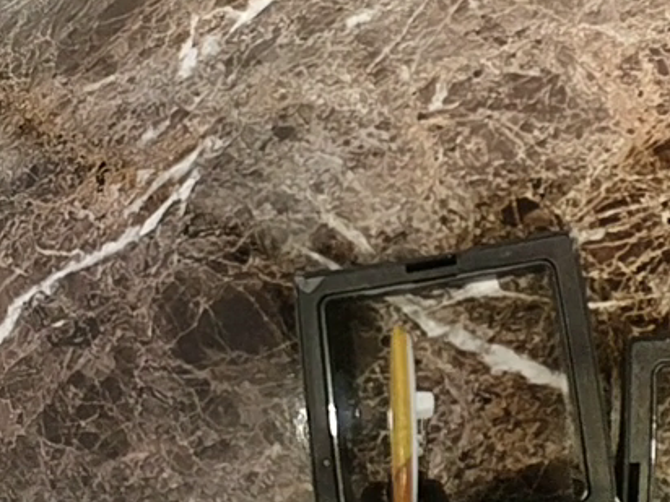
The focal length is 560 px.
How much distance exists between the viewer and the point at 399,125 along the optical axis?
154mm

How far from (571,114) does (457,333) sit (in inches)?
2.63

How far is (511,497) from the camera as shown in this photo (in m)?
0.12

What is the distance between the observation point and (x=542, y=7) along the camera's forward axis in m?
0.15

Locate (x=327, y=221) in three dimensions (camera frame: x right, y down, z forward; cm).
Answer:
(-0.2, -0.8, 15.3)

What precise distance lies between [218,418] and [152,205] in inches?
2.79

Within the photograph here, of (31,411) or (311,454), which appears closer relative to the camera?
(311,454)

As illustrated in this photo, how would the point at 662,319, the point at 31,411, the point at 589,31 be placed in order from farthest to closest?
the point at 31,411
the point at 589,31
the point at 662,319

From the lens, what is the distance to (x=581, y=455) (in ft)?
0.36

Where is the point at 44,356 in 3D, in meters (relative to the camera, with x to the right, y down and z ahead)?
(-0.101, 0.037, 0.174)

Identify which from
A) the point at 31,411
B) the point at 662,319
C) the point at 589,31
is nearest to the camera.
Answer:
the point at 662,319

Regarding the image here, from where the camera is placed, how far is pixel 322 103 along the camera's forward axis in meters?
0.16

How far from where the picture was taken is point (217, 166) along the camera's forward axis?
170mm

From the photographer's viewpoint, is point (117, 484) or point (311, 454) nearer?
point (311, 454)

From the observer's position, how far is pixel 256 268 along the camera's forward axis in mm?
156

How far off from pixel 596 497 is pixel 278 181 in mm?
119

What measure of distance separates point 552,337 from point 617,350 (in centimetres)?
1.7

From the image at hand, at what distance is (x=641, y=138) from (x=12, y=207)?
22.2 centimetres

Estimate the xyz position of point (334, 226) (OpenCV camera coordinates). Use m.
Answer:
(0.000, -0.007, 0.152)

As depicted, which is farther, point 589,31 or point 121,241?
point 121,241

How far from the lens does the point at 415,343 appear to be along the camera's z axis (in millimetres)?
137

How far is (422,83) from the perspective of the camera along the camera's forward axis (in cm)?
15.5
